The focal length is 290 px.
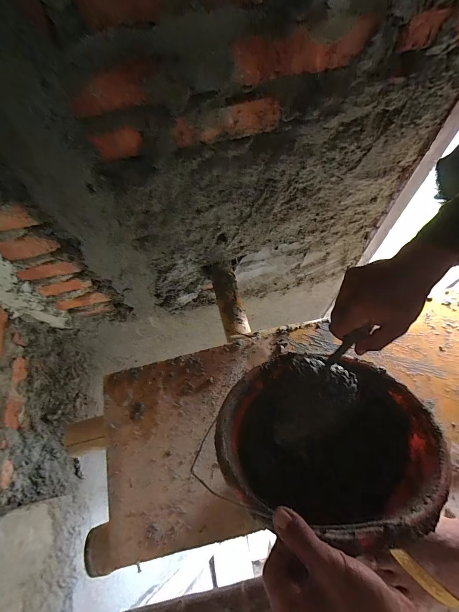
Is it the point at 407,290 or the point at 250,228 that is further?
the point at 250,228

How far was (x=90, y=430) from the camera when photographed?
52.2cm

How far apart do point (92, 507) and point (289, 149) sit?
0.930 meters

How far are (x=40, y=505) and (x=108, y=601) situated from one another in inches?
13.27

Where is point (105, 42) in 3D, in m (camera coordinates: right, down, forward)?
(-0.130, -0.276, 0.303)

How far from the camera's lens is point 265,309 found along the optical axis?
3.399 feet

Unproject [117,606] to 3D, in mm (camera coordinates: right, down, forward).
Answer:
(-276, 742, 711)

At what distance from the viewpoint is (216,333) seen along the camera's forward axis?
109.7cm

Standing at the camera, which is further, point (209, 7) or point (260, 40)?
point (260, 40)

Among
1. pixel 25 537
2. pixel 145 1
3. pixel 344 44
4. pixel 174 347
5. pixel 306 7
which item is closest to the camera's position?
pixel 145 1

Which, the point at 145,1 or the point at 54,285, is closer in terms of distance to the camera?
the point at 145,1

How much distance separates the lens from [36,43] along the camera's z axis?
29.1 cm

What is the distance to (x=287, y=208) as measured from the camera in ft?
1.901

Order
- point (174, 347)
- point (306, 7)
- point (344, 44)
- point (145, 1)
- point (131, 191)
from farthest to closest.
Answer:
point (174, 347), point (131, 191), point (344, 44), point (306, 7), point (145, 1)

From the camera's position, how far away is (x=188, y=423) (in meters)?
0.512

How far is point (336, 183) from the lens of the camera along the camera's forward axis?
1.815 ft

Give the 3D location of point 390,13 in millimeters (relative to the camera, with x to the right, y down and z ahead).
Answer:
(190, -346, 341)

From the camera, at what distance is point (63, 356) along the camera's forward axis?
80.5 centimetres

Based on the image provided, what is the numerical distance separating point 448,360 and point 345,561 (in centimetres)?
45.0

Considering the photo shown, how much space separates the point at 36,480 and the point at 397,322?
0.775 metres

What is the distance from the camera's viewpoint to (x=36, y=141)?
357 millimetres

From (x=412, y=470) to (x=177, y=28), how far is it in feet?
1.845

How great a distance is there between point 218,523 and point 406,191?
730 mm
